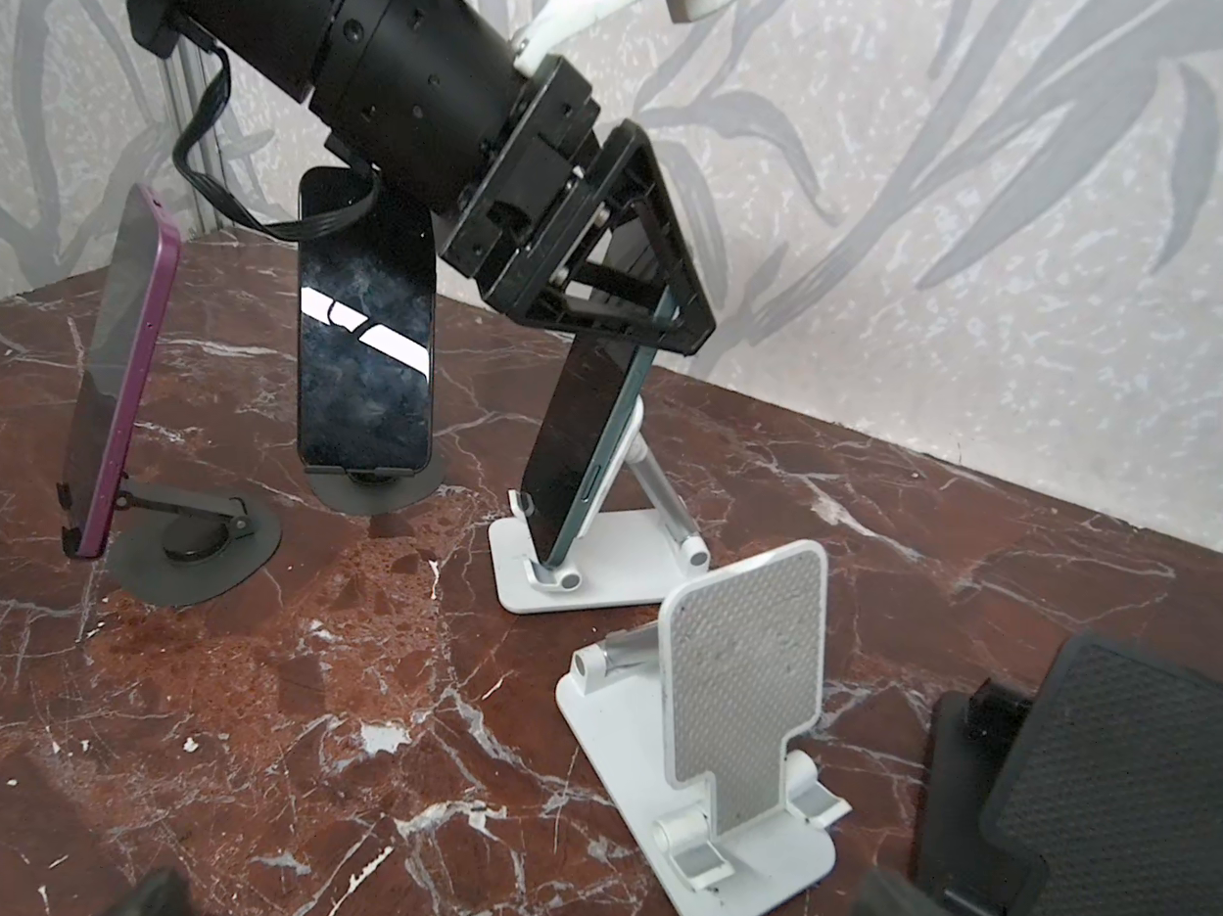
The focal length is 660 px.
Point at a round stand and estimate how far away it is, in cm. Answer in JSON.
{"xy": [352, 495], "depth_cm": 39.6}
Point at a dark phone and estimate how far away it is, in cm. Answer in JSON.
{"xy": [364, 270], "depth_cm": 34.8}
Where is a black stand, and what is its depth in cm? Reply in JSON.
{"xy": [195, 544], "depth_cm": 35.1}
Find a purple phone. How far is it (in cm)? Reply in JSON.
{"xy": [149, 242], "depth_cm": 25.7}
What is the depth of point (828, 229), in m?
0.463
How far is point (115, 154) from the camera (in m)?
0.683
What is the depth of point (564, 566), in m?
0.318
